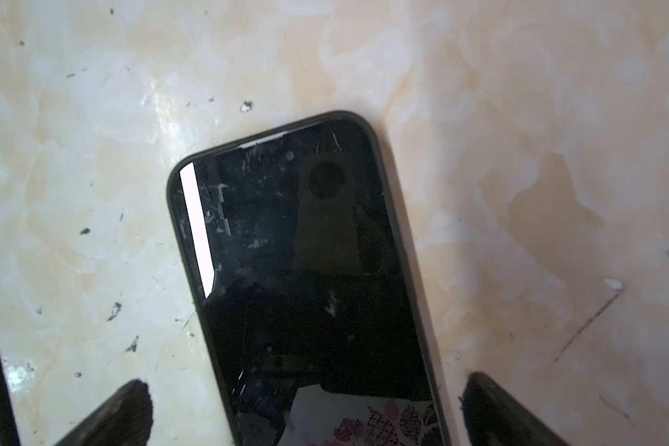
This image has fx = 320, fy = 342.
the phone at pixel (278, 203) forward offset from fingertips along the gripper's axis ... 38 mm
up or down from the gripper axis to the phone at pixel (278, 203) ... up
